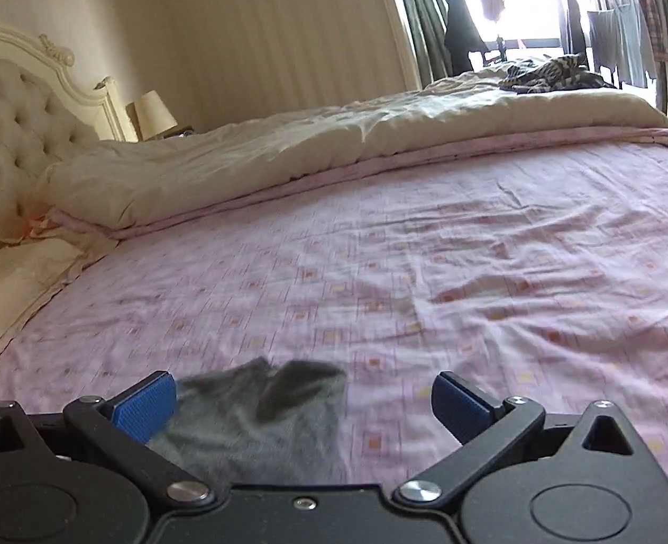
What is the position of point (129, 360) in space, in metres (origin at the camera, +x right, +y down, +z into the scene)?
(-0.248, 0.107, 0.427)

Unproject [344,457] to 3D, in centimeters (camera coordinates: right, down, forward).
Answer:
(0.9, 13.2, 26.0)

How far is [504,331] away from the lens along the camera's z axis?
1.067ft

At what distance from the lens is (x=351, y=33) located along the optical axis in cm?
193.5

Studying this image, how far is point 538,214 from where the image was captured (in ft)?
1.592

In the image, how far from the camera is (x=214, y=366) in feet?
1.246

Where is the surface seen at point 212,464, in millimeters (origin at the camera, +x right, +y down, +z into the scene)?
(-77, 124, 225)

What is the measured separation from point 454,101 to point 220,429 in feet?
2.922

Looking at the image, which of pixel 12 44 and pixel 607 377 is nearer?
pixel 607 377

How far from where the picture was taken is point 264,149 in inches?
34.60

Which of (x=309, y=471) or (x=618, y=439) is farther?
(x=309, y=471)

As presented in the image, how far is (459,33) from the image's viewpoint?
1.914 meters

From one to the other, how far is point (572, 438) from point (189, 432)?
27.2cm

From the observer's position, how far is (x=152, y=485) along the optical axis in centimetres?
5.4

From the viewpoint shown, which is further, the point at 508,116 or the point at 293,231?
the point at 508,116

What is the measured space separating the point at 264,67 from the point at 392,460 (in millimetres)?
2444

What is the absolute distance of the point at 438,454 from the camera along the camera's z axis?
9.58 inches

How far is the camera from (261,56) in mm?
2162

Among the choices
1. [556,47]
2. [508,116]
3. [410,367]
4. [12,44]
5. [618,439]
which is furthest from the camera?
[556,47]

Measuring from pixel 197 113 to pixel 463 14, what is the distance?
6.072 feet

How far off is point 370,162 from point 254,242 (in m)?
0.326

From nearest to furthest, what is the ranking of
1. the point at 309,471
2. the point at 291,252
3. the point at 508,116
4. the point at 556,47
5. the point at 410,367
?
the point at 309,471 < the point at 410,367 < the point at 291,252 < the point at 508,116 < the point at 556,47

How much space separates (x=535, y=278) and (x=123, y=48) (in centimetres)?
228.5
